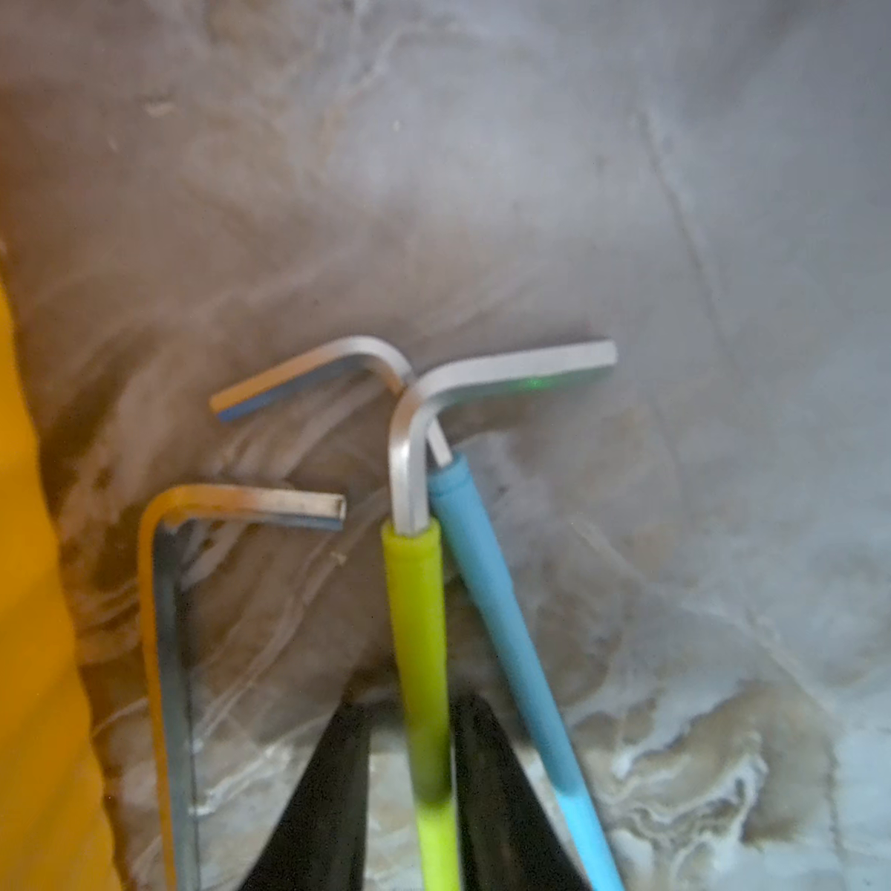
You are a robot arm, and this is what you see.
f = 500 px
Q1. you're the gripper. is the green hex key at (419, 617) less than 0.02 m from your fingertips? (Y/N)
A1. N

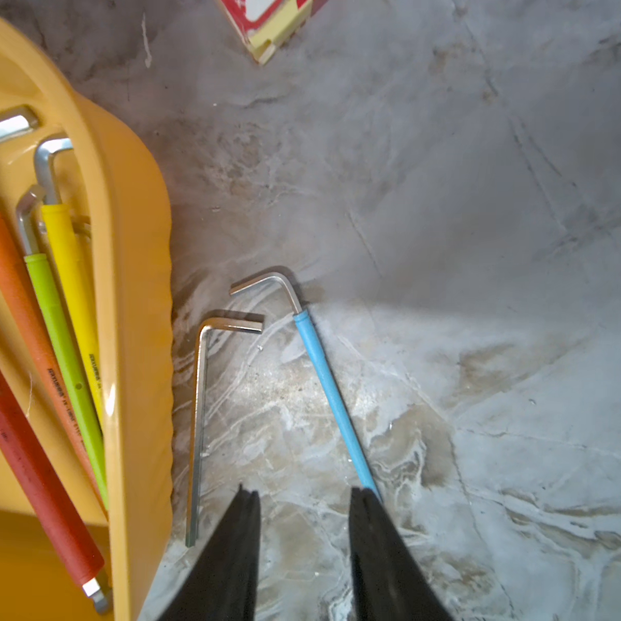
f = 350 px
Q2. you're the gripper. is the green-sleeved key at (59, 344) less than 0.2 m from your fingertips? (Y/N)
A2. Y

